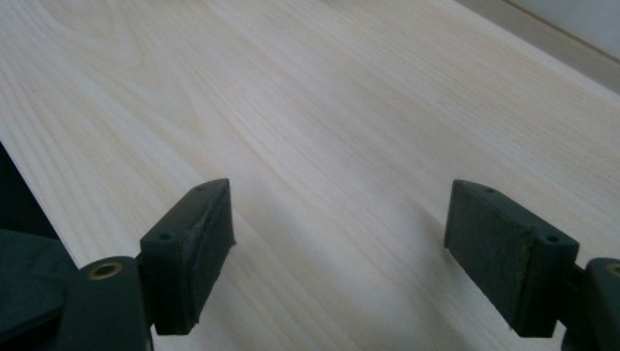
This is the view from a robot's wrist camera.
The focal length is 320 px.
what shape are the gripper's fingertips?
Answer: blocky and roughly rectangular
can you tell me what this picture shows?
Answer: a pair of dark gripper fingers held over a bare, pale wood-grain tabletop, with something dark off the table's edge at the lower left.
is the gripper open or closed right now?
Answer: it's open, with a wide gap between the two fingers.
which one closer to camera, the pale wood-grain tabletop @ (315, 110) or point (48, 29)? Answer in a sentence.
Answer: Checking the pale wood-grain tabletop @ (315, 110) against point (48, 29), the one with less depth is the pale wood-grain tabletop @ (315, 110).
